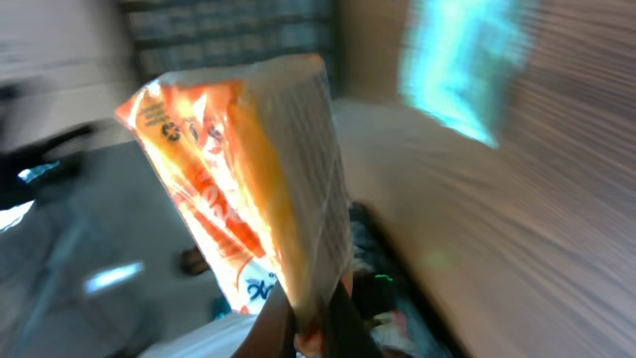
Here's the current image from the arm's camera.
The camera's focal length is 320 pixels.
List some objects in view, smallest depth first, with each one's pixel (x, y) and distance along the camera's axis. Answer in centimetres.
- light blue plastic package: [460, 58]; 19.8 cm
- black crate: [166, 35]; 34.3 cm

